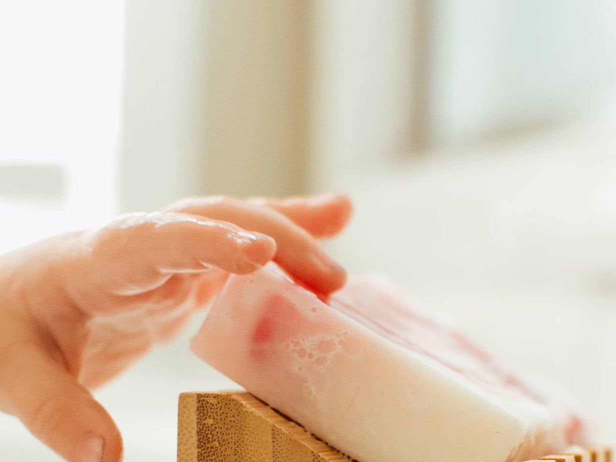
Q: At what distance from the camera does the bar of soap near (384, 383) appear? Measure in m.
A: 0.361 metres
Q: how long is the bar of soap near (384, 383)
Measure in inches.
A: 3.2 inches
